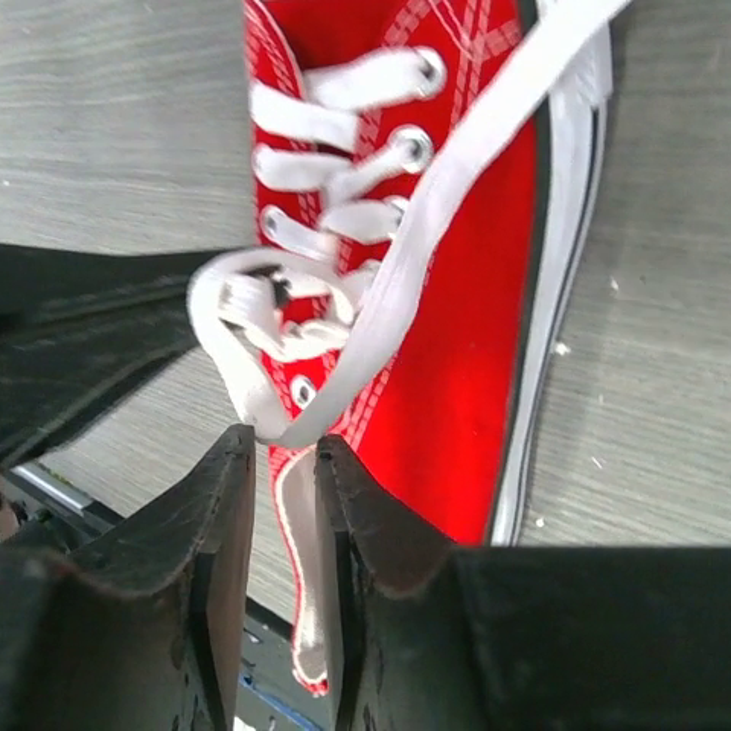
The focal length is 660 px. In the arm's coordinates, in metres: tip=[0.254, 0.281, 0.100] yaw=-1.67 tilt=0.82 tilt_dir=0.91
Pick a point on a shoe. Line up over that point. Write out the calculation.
Shoe: at (462, 349)
Going straight down, the gripper lands at: (284, 441)
Gap right in the image ≈ 0.017 m
Gap up in the image ≈ 0.012 m
Image right, in the arm's axes = (cos(yaw), sin(yaw)) = (cos(-1.67), sin(-1.67)) = (-0.099, -0.995)
Image up, in the arm's axes = (-sin(yaw), cos(yaw)) = (0.995, -0.099)
Move = gap right × image right + gap up × image up = 0.017 × (-0.099, -0.995) + 0.012 × (0.995, -0.099) = (0.010, -0.018) m
Goal = tip + move = (0.254, 0.281) + (0.010, -0.018) = (0.264, 0.263) m
Length of the move = √(0.010² + (-0.018)²) = 0.021 m
Lined up before the move (within 0.02 m)? 0.021 ≥ 0.02, so no
